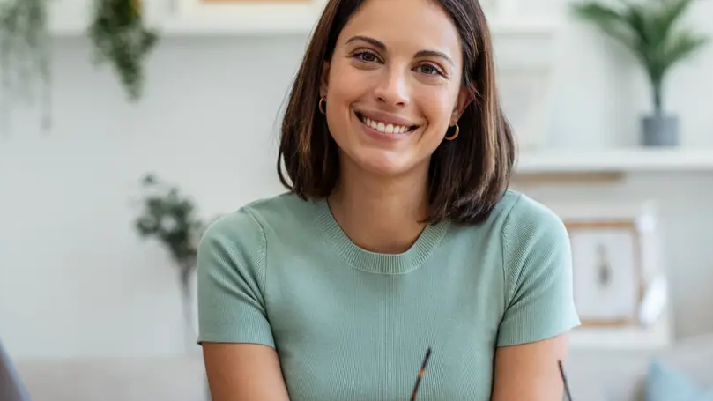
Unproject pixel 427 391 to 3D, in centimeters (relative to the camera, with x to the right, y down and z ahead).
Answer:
(8, 23, 138)

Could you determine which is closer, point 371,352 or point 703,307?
point 371,352

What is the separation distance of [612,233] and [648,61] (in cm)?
63

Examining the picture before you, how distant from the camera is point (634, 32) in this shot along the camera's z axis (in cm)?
425

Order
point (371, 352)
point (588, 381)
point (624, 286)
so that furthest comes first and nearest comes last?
point (624, 286) > point (588, 381) > point (371, 352)

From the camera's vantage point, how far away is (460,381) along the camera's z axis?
4.53 feet

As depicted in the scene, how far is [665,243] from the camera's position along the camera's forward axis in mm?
4315

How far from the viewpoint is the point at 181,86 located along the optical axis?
4347mm

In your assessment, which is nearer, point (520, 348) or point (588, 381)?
point (520, 348)

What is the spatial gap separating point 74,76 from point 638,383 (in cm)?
229

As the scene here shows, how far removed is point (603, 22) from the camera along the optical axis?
14.0 feet

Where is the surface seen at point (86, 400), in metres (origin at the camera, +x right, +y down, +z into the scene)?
(-0.83, 0.62, 3.62)

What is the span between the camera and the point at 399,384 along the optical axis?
1384mm

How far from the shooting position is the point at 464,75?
149 centimetres

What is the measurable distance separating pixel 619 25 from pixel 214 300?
125 inches

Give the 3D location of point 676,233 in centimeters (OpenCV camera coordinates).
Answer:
(119, 12, 432)

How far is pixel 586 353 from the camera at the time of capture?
3731 millimetres

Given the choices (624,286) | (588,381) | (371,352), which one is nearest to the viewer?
(371,352)

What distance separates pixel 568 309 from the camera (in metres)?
1.45

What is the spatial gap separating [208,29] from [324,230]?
9.26 ft

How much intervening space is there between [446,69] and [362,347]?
35 cm

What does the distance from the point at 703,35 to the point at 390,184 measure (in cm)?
313

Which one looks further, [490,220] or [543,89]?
[543,89]
